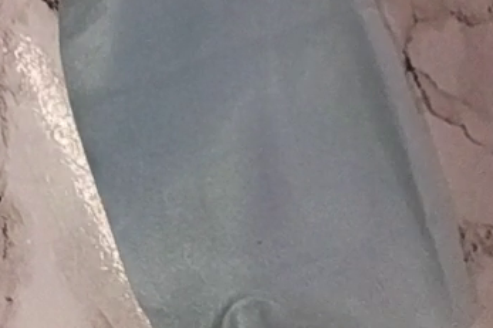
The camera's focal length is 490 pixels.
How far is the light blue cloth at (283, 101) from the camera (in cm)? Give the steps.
Real span: about 8.5 cm
Edges: (91, 167), (399, 62)
Apparent span = sqrt((399 - 91)^2 + (167 - 62)^2) = 325 px
Depth = focal length * real span / apparent span = 490 * 8.5 / 325 = 12.8 cm
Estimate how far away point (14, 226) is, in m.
0.128
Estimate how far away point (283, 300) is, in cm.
11.6
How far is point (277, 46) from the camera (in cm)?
12.2
